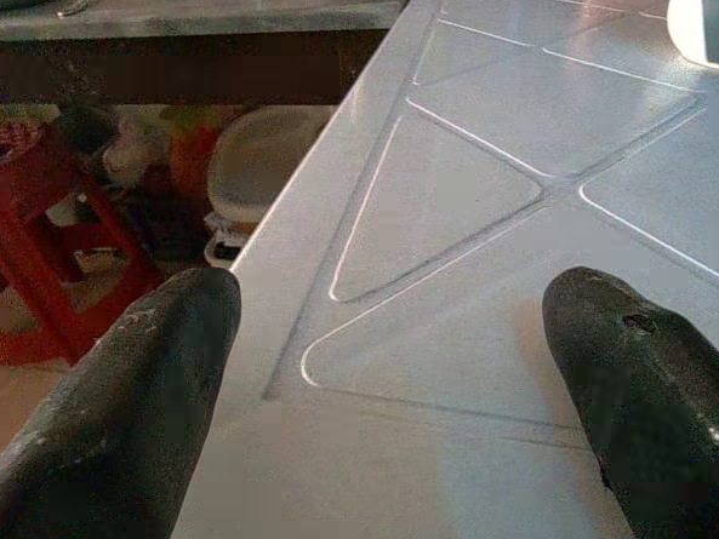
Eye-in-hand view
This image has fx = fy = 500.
Query: Tell me which of the point at (450, 521) and the point at (452, 118) is more distant from the lens.
Result: The point at (452, 118)
Query: depth from camera for the point at (337, 141)
(in m)
Result: 0.199 m
Query: Estimate depth: the point at (234, 176). (in m)
Result: 0.918 m
Query: What's the depth of the point at (326, 463) in this frame? (in m)
Result: 0.092 m
Query: Looking at this photo, would you say the point at (484, 414) is nearer to the camera than the point at (537, 86)?
Result: Yes
Query: Distance from the point at (452, 118) to the point at (450, 521)? (in m)
Result: 0.168 m
Query: Estimate the real-world distance between the point at (484, 414) and the point at (337, 141). (in m)
Result: 0.135 m
